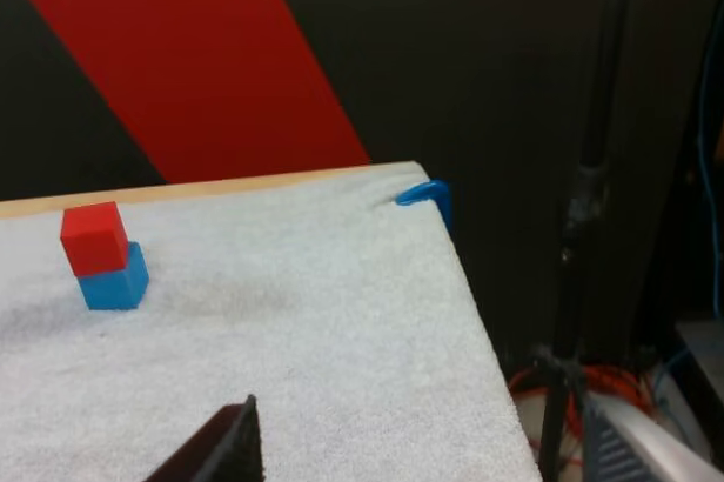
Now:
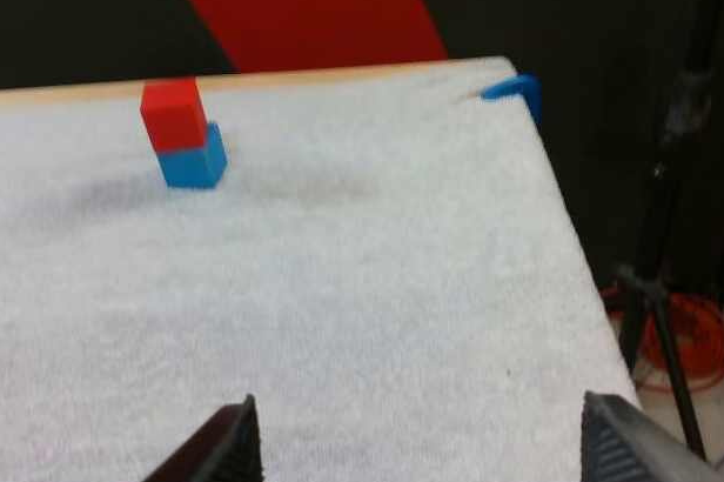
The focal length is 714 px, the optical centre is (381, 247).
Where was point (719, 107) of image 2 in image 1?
[619, 190]
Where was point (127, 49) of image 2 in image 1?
[45, 155]
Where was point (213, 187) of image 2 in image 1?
[135, 307]
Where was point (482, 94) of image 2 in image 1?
[396, 199]
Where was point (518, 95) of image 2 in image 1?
[430, 200]
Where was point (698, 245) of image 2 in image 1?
[611, 316]
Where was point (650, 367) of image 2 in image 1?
[576, 442]
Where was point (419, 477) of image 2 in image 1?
out of view
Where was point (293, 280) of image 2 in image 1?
[218, 402]
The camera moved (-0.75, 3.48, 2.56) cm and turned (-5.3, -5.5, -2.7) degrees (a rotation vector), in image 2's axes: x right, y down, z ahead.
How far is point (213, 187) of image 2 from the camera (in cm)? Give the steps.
Match in image 1: (135, 307)
Lens distortion: small
With the camera's turn undone = (135, 307) rotated by (5.3, 5.5, 2.7) degrees = (209, 230)
Parallax in y = 230 - 187 = 43 px
Pixels from centre = 230 - 247 = -17 px
Depth = (focal length · move down - pixels from centre · move ahead) / parallax = (714 · 3.48 - (-17) · 2.56) / 43 = (2484.72 - (-43.52)) / 43 = 2528.24 / 43 = 58.8 cm
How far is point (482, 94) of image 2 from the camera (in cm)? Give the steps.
Match in image 1: (396, 199)
Lens distortion: small
With the camera's turn undone = (396, 199) rotated by (5.3, 5.5, 2.7) degrees = (469, 134)
Parallax in y = 134 - 94 = 40 px
Pixels from centre = 134 - 247 = -113 px
Depth = (focal length · move down - pixels from centre · move ahead) / parallax = (714 · 3.48 - (-113) · 2.56) / 40 = (2484.72 - (-289.28)) / 40 = 2774 / 40 = 69.3 cm
